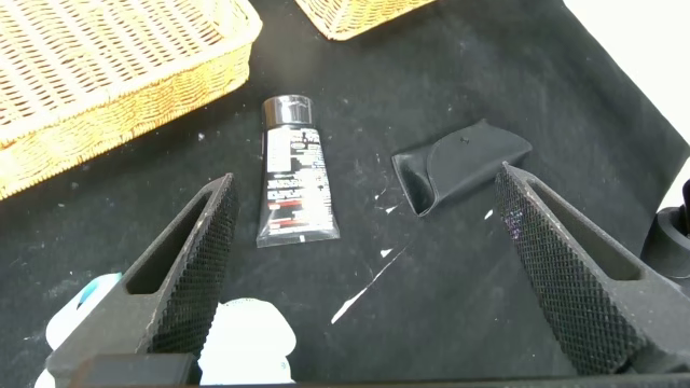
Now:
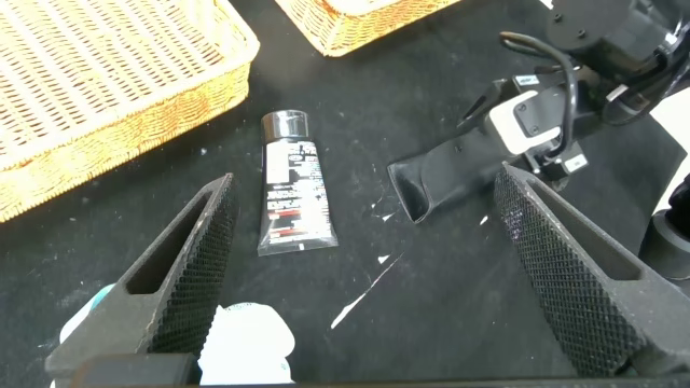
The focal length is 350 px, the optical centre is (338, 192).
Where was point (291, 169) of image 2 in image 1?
[293, 158]
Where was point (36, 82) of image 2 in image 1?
[21, 57]
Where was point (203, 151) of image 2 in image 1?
[200, 136]
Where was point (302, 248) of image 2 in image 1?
[303, 240]
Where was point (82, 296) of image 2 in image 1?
[71, 287]
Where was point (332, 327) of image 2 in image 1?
[332, 322]
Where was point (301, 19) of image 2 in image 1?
[305, 0]
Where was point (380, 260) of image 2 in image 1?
[382, 253]
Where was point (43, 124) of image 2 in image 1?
[29, 103]
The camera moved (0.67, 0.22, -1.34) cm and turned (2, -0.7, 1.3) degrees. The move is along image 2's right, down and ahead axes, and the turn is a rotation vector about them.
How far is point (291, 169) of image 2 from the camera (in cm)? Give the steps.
In image 1: (293, 158)
Lens distortion: small
With the camera's turn undone = (293, 158) rotated by (-2, 0.7, -1.3) degrees = (297, 171)
Parallax in x = 297 - 291 = 6 px, too small to triangulate
Depth by eye ≈ 31.3 cm
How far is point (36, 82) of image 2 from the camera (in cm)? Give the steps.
In image 1: (21, 57)
Lens distortion: small
With the camera's turn undone = (21, 57) rotated by (-2, 0.7, -1.3) degrees = (30, 79)
Parallax in x = 30 - 36 = -6 px, too small to triangulate
Depth by eye ≈ 30.3 cm
